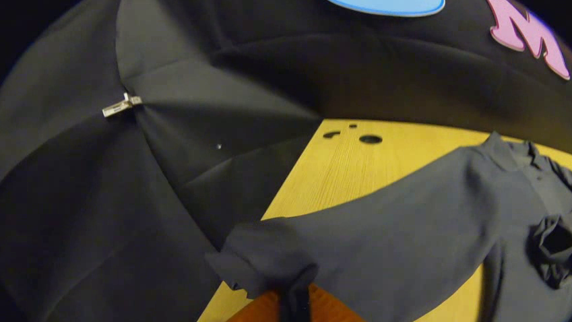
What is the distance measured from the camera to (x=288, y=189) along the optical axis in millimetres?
340

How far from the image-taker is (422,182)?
236 mm

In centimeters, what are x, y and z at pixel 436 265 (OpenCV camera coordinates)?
(14.8, 11.0, 14.8)

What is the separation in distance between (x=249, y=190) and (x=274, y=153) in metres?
0.134

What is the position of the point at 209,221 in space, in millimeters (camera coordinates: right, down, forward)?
(-214, 183, 548)

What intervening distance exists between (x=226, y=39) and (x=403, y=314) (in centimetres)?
62.8

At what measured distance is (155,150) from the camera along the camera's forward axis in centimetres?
45.9

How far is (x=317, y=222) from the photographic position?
203 mm

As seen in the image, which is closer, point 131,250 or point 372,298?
point 372,298

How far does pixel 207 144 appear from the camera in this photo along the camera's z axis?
530 millimetres

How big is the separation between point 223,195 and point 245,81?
344 millimetres

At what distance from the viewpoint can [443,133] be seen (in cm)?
44.2

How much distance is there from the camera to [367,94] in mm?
486

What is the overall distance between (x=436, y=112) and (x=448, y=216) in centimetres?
38.3

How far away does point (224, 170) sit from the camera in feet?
1.833

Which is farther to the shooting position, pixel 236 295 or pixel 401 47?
pixel 401 47

